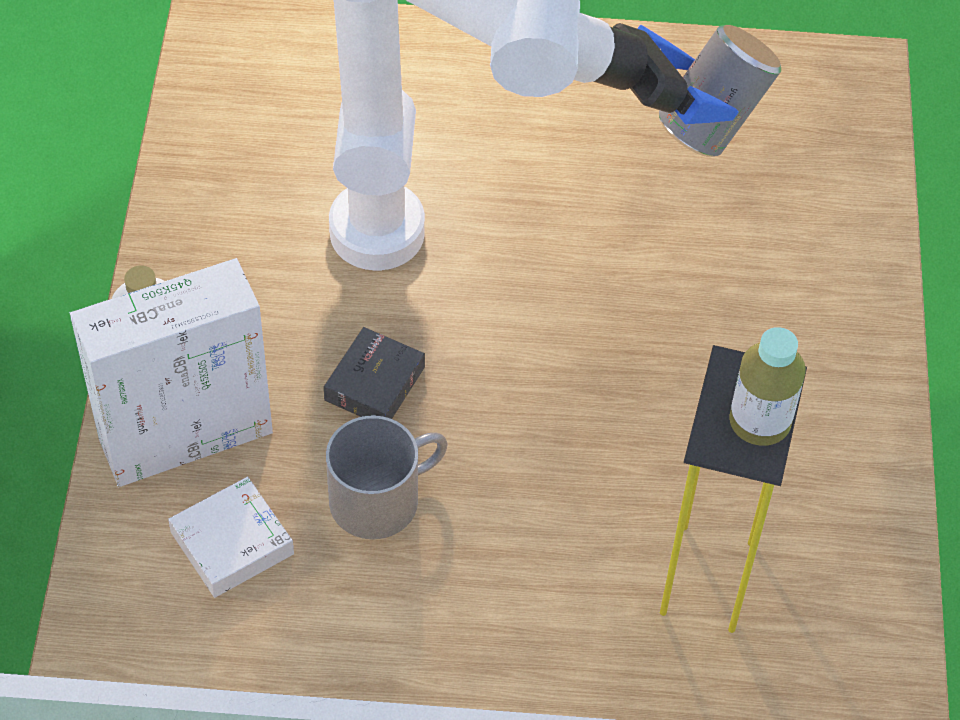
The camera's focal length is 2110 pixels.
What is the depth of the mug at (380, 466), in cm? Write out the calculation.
Real size ≈ 11.7 cm
Opposite edges: (359, 537), (394, 421)
Apparent size = √((394 - 359)² + (537 - 421)²) = 121 px
Depth = focal length · real size / apparent size = 2110 · 11.7 / 121 = 204.0 cm
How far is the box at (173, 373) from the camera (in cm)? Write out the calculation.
Real size ≈ 16.8 cm
Opposite edges: (90, 401), (263, 344)
Apparent size = √((263 - 90)² + (401 - 344)²) = 182 px
Depth = focal length · real size / apparent size = 2110 · 16.8 / 182 = 194.8 cm
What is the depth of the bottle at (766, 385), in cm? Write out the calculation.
Real size ≈ 5.1 cm
Opposite edges: (738, 379), (799, 393)
Apparent size = √((799 - 738)² + (393 - 379)²) = 63 px
Depth = focal length · real size / apparent size = 2110 · 5.1 / 63 = 170.8 cm
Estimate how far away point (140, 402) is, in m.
1.965
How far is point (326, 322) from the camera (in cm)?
218.1
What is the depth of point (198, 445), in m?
2.063
